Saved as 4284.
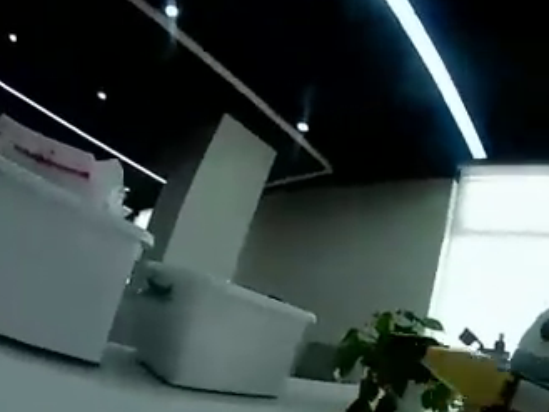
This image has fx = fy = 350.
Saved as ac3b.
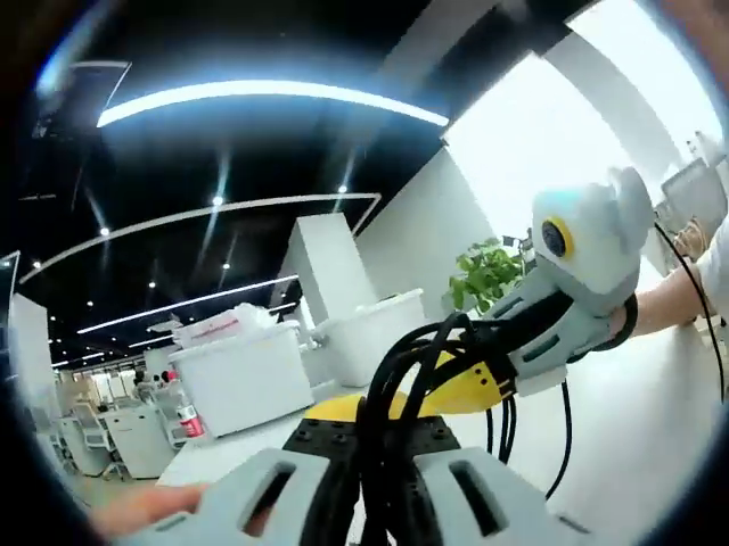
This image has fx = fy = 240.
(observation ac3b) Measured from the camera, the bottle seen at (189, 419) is 0.41 m away.
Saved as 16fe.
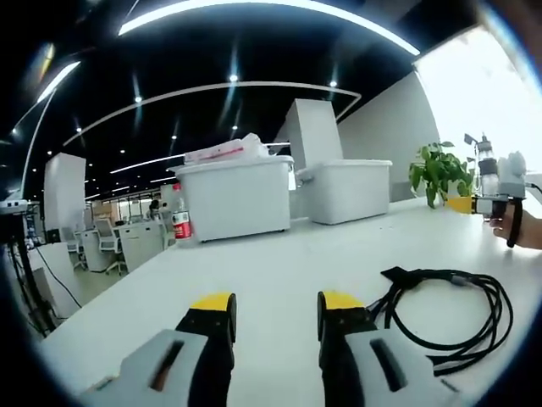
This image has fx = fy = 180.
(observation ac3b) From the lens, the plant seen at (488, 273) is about 0.83 m away.
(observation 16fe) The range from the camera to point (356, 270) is 0.25 m.
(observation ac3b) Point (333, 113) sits 1.93 m from the camera.
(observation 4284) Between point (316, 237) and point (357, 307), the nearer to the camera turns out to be point (357, 307).
